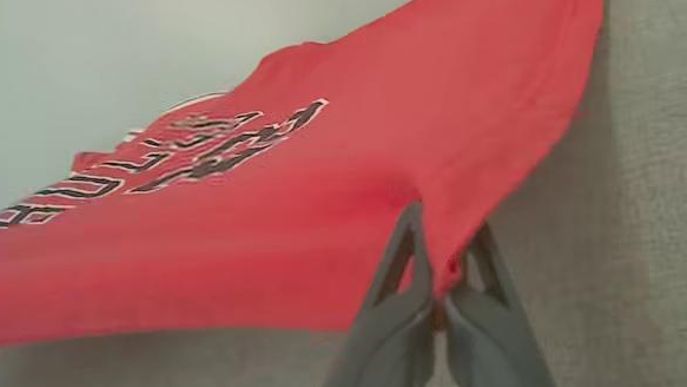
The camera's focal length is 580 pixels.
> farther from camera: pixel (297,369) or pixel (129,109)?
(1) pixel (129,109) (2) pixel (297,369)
(1)
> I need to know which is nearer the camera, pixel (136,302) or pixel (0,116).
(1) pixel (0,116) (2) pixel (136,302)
(2)
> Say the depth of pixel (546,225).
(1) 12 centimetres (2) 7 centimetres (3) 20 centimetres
(3)
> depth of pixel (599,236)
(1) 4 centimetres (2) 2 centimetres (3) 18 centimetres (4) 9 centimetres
(3)
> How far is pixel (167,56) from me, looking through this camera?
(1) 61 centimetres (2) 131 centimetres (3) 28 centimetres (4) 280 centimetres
(1)
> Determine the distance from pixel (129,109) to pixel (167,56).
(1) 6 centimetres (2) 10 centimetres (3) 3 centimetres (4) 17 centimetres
(2)
